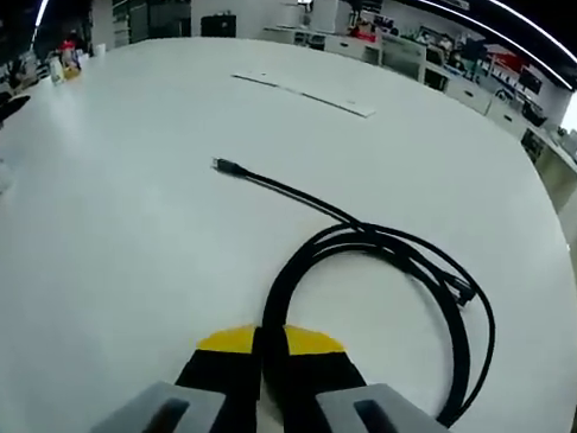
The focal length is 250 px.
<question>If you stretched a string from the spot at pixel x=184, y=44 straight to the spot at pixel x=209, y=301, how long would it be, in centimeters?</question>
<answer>They're about 127.3 cm apart.</answer>
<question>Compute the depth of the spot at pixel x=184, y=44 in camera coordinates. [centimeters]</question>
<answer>93.0 cm or so.</answer>
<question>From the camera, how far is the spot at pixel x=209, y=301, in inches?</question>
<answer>Approximately 5.5 in.</answer>
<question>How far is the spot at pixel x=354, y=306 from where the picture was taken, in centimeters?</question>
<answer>Roughly 15.0 cm.</answer>
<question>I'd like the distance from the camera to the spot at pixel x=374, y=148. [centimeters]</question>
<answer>The depth is 29.6 cm.</answer>
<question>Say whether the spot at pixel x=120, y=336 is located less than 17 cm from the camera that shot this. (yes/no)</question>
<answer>yes</answer>
